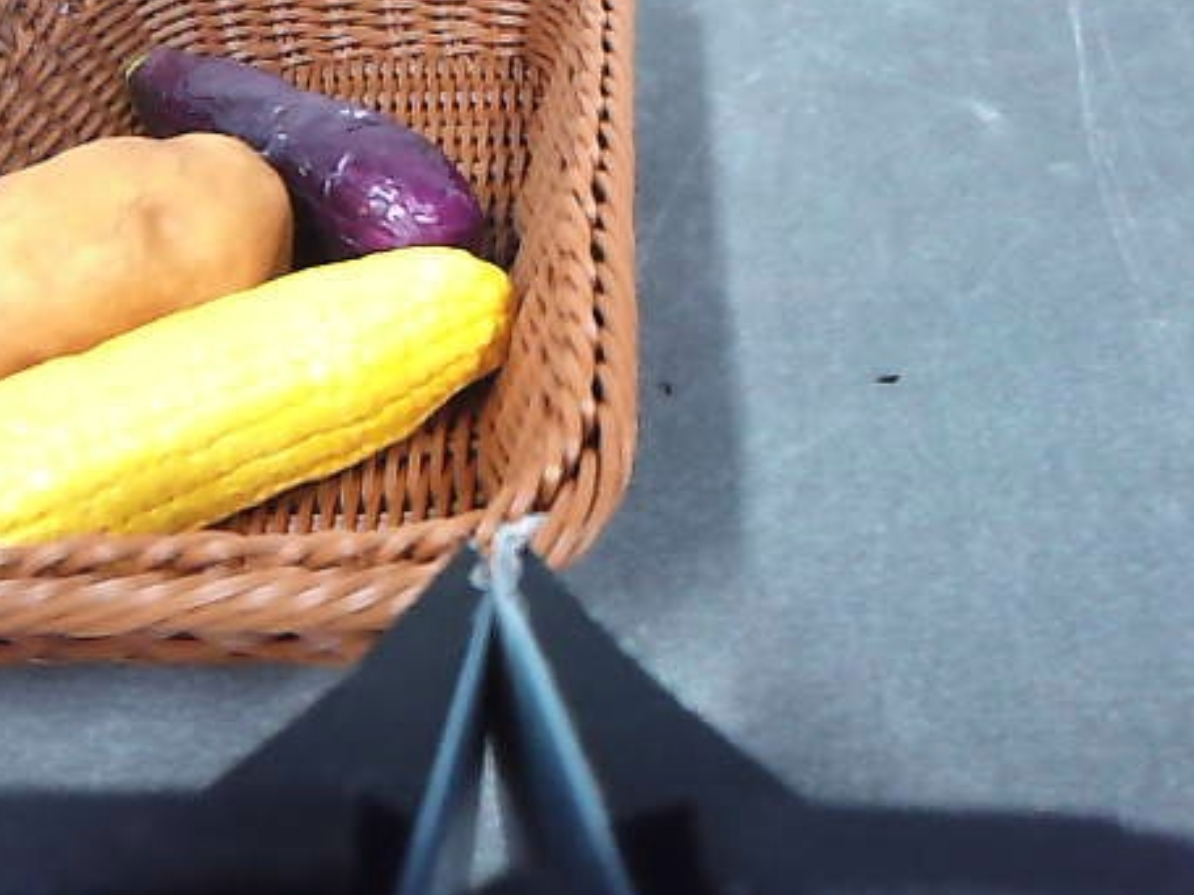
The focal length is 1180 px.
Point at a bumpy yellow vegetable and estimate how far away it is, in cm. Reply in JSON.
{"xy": [253, 395], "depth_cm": 23.4}
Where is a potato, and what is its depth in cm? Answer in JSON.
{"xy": [106, 237], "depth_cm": 24.6}
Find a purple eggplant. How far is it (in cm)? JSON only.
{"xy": [373, 187], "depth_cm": 28.1}
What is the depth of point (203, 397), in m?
0.232
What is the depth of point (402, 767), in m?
0.082
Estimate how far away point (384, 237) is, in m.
0.278
